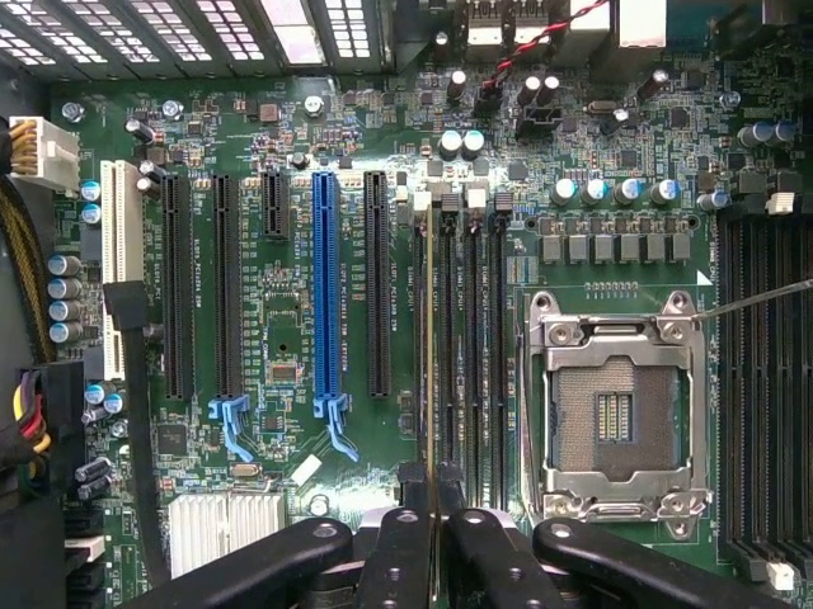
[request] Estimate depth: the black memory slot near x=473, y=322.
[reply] It's 20.4 cm away.
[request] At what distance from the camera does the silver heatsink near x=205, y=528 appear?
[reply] 19.8 cm.
